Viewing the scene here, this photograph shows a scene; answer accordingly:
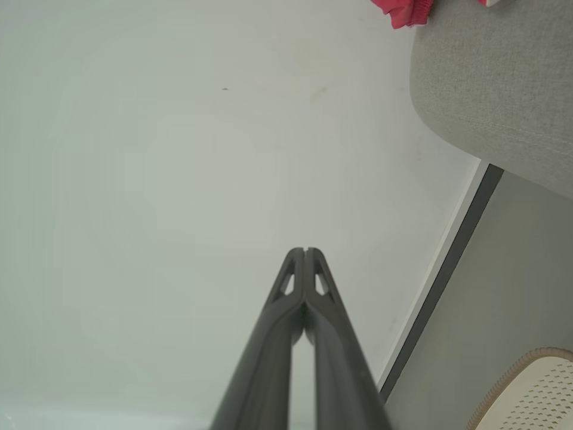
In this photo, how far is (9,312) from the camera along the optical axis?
0.736 meters

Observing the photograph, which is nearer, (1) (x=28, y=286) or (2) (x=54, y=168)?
(2) (x=54, y=168)

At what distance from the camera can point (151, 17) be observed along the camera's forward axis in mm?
497

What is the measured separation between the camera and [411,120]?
56.0cm

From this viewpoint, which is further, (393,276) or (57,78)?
(393,276)

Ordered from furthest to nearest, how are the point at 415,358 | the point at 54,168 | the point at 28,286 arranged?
the point at 415,358, the point at 28,286, the point at 54,168

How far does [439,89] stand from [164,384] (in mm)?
1010

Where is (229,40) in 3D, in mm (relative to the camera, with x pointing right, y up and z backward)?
(-96, 290, -510)

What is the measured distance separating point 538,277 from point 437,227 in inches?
8.71

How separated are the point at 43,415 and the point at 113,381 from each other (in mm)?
333

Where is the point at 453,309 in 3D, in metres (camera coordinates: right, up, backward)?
(0.427, -0.242, -0.696)

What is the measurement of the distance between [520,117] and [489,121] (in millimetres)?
40

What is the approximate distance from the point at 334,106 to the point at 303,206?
209 mm

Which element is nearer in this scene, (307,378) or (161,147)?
(161,147)

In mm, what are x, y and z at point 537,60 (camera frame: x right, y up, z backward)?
(163, 102, -178)

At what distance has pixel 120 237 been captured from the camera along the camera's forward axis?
2.163 feet

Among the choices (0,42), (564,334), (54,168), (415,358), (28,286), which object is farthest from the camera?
(415,358)

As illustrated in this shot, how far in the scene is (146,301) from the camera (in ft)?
2.403

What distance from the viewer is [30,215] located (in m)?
0.634

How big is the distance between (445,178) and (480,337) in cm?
36.3

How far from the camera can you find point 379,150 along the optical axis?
1.915 feet

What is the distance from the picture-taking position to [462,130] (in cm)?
29.5

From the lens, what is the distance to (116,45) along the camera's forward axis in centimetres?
51.3
